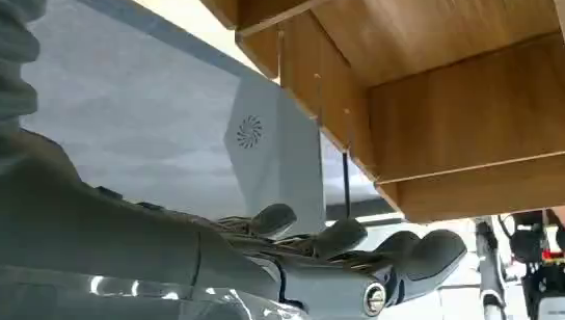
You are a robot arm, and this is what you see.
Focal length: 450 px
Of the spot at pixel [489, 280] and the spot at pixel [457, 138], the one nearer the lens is the spot at pixel [457, 138].
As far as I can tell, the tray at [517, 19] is 0.183 m from the camera.
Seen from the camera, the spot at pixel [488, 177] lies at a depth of 0.213 m.
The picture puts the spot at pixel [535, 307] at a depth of 1.662 m.
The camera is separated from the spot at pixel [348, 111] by 0.213 m.
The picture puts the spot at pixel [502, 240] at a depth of 1.886 m.
